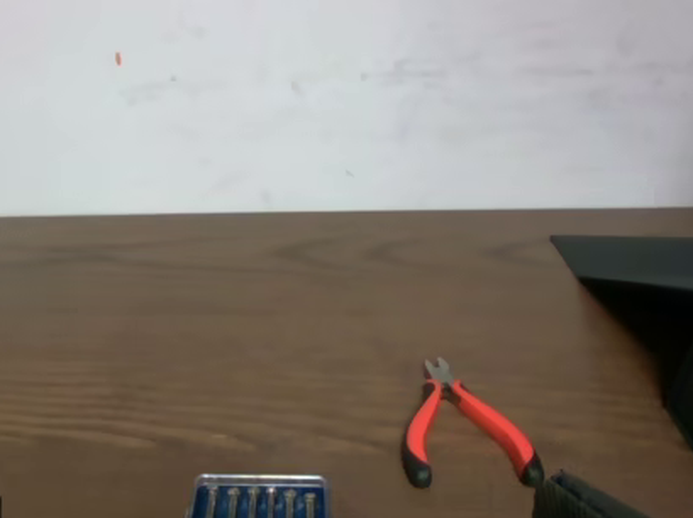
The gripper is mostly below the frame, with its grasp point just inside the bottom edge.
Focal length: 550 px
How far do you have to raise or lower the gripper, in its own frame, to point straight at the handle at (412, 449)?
Down by 0.132 meters

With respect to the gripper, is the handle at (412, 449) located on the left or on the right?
Right

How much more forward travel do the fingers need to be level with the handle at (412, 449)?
About 0.166 meters

